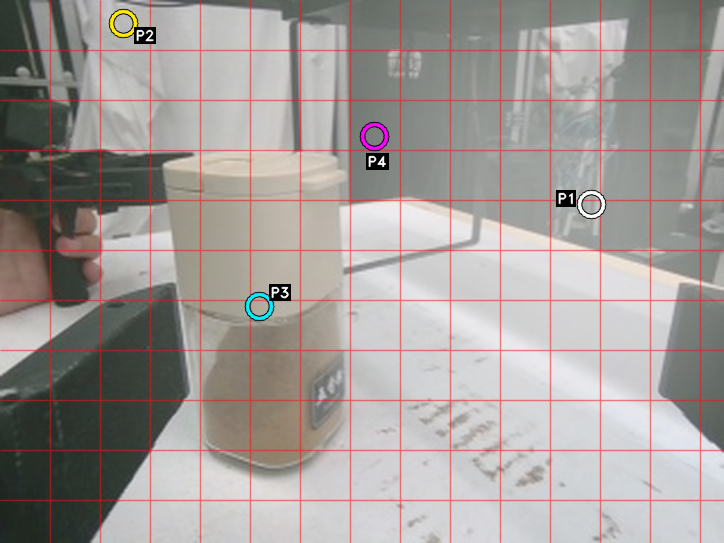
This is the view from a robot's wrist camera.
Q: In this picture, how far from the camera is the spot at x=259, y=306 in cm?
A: 17.9 centimetres
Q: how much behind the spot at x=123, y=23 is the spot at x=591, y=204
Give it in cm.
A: 83.2 centimetres
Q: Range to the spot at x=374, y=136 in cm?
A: 204.9 centimetres
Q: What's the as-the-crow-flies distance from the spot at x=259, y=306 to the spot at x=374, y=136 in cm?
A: 195.8 centimetres
